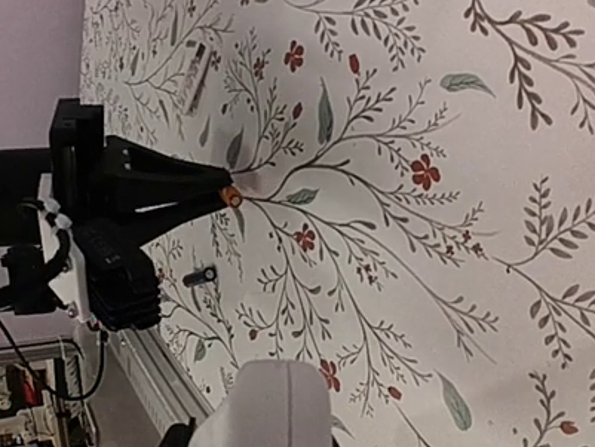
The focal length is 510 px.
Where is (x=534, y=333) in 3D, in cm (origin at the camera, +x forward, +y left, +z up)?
(16.2, -8.3, -3.9)

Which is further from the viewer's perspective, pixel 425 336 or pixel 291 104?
pixel 291 104

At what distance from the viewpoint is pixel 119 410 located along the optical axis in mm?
668

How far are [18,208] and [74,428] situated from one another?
1376 millimetres

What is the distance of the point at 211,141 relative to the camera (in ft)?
1.135

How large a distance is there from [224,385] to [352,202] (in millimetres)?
205

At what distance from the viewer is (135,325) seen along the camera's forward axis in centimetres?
20.6

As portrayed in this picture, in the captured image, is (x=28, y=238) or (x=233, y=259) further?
(x=233, y=259)

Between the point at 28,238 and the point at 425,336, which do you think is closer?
the point at 425,336

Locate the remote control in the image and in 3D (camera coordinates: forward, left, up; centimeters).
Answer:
[195, 76], at (35.9, 7.5, 10.9)

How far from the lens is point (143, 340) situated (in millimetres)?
532

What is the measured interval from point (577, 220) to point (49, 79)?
30.75 inches

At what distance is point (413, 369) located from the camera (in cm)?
21.2

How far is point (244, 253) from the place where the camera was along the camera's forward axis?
0.323 meters

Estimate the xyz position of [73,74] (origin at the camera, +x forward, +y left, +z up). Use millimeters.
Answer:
(734, 359, 237)

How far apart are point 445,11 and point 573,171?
7.8 cm

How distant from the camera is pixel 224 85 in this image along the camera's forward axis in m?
0.323

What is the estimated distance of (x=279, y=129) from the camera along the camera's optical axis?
0.278 meters
